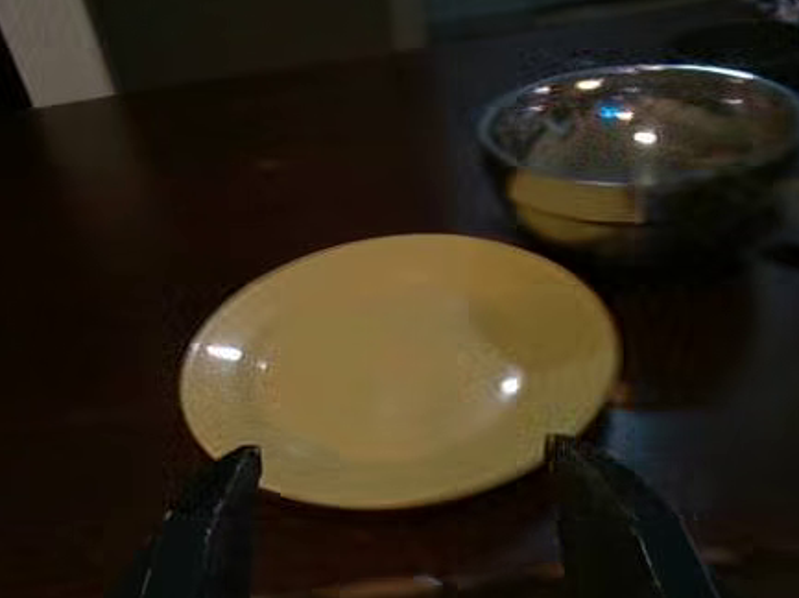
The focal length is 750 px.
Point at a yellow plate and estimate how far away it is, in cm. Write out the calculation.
Position in the image: (403, 371)
Endpoints: (181, 398), (616, 344)
Size in pixels = √((616 - 181)² + (398 - 344)²) = 438 px
Real size ≈ 20.9 cm
Depth = focal length · real size / size in pixels = 750 · 20.9 / 438 = 35.8 cm
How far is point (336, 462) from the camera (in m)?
0.33
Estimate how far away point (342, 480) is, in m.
0.31
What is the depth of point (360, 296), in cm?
42.6
